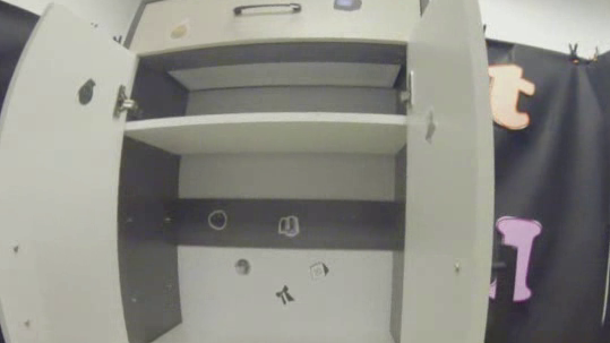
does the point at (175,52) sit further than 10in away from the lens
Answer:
Yes.
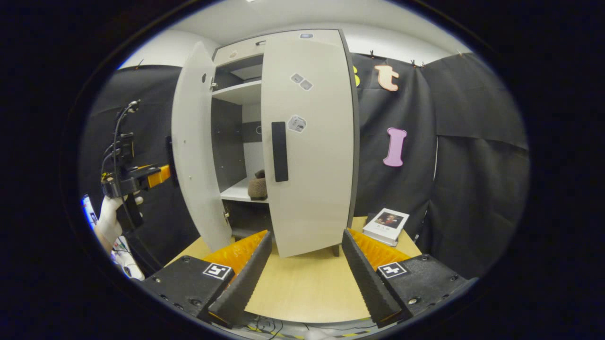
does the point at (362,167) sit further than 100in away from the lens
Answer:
No.
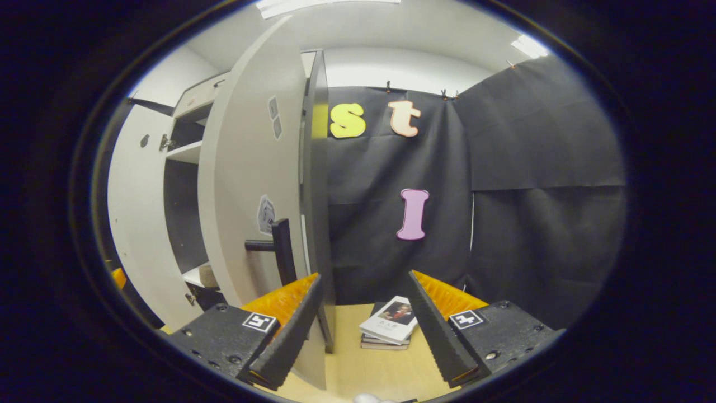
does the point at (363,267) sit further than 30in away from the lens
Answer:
Yes.
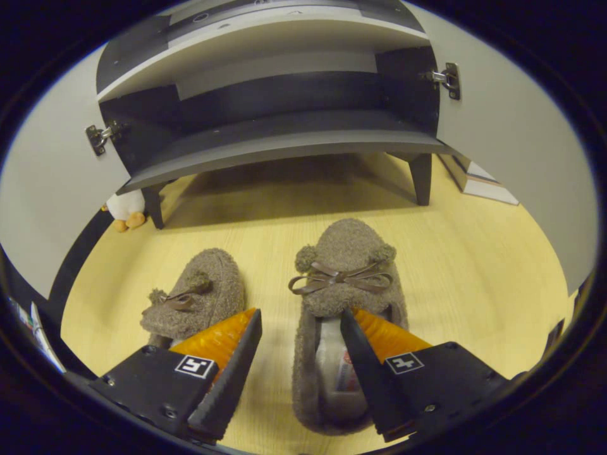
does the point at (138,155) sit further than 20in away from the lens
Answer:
No.
